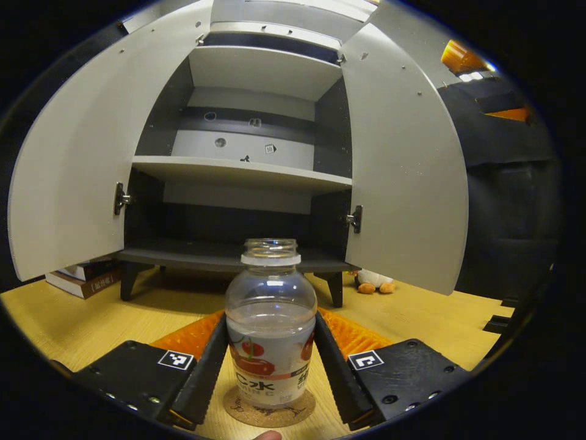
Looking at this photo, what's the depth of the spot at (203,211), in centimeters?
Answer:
54.4
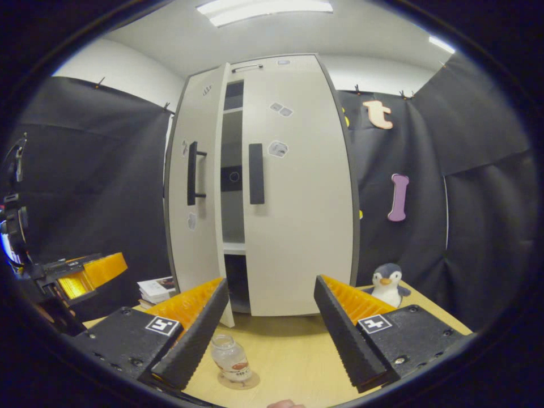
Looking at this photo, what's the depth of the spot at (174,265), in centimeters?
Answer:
48.9
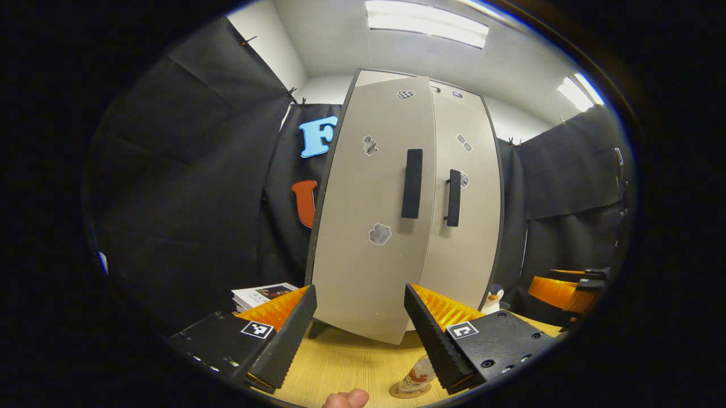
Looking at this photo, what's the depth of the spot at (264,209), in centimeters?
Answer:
81.5
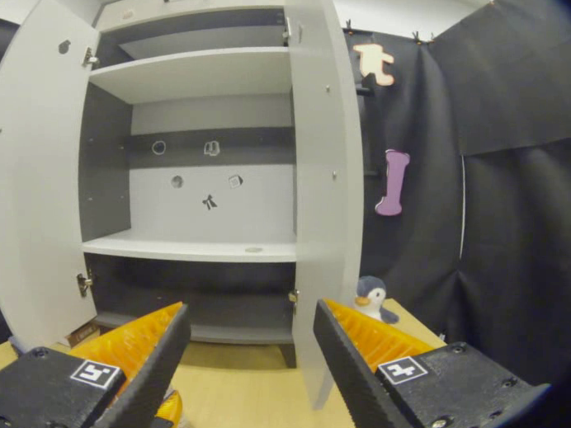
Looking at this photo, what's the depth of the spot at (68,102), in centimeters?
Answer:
36.4
